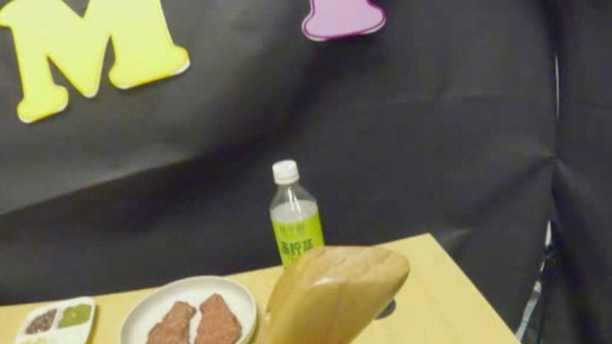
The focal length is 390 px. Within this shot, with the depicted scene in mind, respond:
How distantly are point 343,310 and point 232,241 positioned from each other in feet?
2.200

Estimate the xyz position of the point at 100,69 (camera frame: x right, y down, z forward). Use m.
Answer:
(-0.368, -0.225, 0.605)

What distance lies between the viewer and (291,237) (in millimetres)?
477

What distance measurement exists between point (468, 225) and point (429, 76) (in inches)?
15.05

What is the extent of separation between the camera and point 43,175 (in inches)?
23.97

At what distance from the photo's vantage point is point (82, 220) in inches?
25.53

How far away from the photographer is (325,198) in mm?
747

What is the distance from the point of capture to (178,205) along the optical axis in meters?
0.693

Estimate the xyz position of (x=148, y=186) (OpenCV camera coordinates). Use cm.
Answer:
(-29.1, 2.5, 66.4)

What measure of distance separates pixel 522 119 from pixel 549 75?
0.465 ft

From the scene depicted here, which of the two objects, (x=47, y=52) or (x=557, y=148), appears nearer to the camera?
(x=47, y=52)

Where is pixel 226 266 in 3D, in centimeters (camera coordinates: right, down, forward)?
(-16.0, 21.5, 74.1)

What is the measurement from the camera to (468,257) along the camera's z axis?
32.65 inches

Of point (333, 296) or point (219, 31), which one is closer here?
point (333, 296)

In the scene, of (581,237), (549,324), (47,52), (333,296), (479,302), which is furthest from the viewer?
(549,324)

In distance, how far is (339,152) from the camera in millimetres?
729

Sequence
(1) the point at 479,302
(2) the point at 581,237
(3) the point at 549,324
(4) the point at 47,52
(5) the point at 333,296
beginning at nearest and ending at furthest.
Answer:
(5) the point at 333,296, (1) the point at 479,302, (4) the point at 47,52, (2) the point at 581,237, (3) the point at 549,324

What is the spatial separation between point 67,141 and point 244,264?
0.452 m

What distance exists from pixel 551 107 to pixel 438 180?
13.35 inches

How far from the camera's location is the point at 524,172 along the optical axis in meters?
0.760

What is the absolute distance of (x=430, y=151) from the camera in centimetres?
74.6

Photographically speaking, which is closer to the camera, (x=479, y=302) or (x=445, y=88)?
(x=479, y=302)
